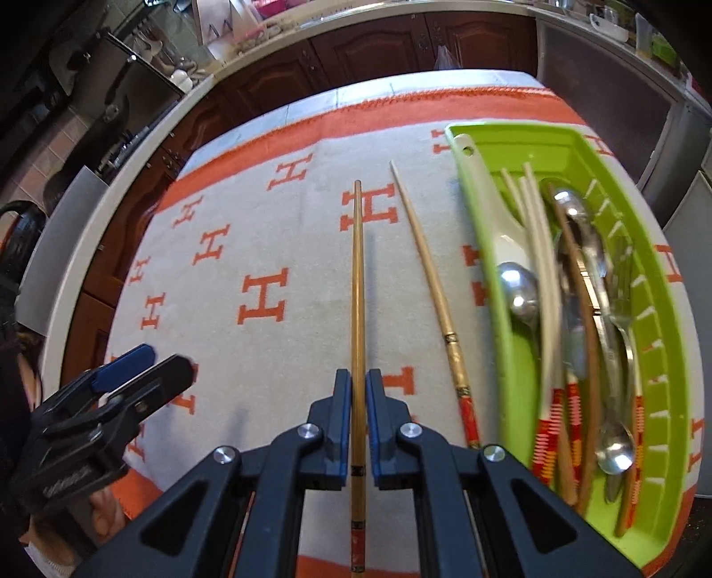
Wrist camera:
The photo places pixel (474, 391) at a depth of 13 cm.
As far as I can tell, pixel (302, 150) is 27 cm from the camera.
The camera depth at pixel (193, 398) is 19 cm.
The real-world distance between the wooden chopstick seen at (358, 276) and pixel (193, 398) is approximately 17 cm.
